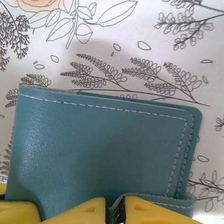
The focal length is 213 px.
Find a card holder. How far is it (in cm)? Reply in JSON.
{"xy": [101, 153], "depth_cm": 9.0}
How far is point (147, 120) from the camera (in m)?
0.090
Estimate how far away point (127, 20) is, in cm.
10.1
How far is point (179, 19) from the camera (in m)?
0.095
